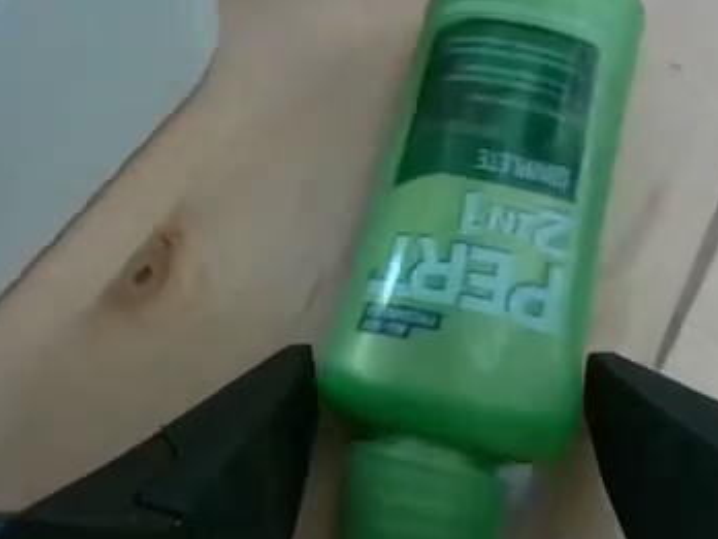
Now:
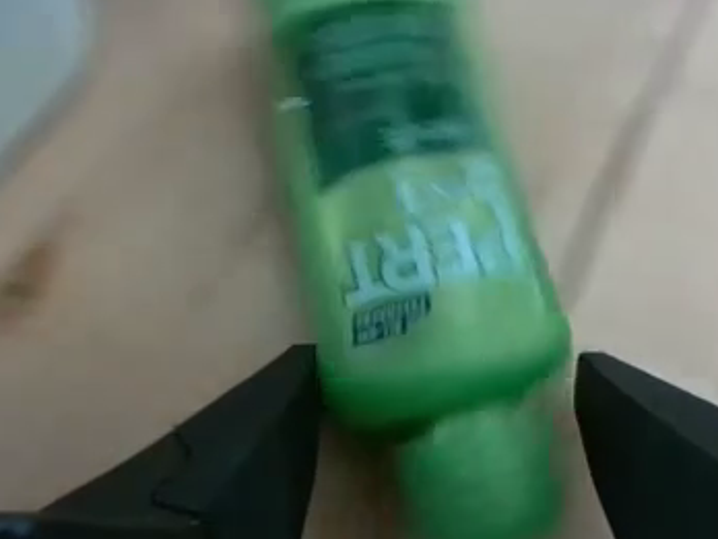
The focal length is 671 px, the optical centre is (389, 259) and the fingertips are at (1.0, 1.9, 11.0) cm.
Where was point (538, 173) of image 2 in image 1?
[656, 177]
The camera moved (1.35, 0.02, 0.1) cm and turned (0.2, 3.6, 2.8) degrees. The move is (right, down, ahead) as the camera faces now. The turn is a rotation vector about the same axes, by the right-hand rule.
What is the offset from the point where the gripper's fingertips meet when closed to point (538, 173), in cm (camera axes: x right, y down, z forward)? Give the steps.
Same point in image 1: (656, 177)
Lens distortion: small
Without the rotation = (656, 177) rotated by (-0.2, -3.6, -2.8) degrees = (604, 170)
Disparity in x = 604 − 538 = 66 px
Pixels from centre = 604 − 389 = 215 px
Depth = (focal length × move right − pixels from centre × move ahead) ÷ disparity = (671 × 1.35 − 215 × 0.1) ÷ 66 = (905.85 − 21.5) ÷ 66 = 884.35 ÷ 66 = 13.4 cm
Right of the camera = (x − centre x) × depth ÷ focal length = (538 − 389) × 13.4 ÷ 671 = 3.0 cm
Down from the camera = (y − centre y) × depth ÷ focal length = (173 − 259) × 13.4 ÷ 671 = -1.7 cm
From the fingertips = (right, down, depth) − fingertips = (3.0, -1.7, 13.4) − (1.0, 1.9, 11.0) = (2.0, -3.6, 2.4) cm
Between the fingers? no
